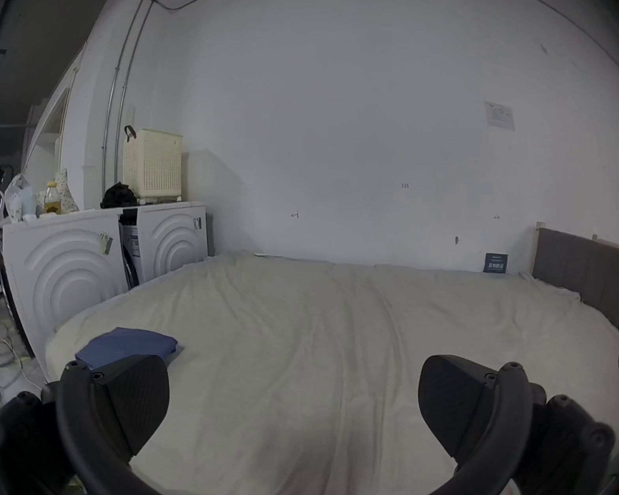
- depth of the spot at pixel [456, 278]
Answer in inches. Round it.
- Roughly 39 inches.
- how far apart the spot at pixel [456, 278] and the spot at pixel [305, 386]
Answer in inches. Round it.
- Roughly 38 inches.
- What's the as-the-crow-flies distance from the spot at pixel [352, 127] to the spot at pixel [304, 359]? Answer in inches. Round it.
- Roughly 48 inches.
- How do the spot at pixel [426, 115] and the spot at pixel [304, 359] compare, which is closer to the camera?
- The spot at pixel [304, 359].
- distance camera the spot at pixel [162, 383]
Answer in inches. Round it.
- Roughly 3 inches.
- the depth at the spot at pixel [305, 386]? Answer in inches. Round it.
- Roughly 15 inches.
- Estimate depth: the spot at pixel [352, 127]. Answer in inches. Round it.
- Roughly 46 inches.
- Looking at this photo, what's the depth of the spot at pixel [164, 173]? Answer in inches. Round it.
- Roughly 48 inches.
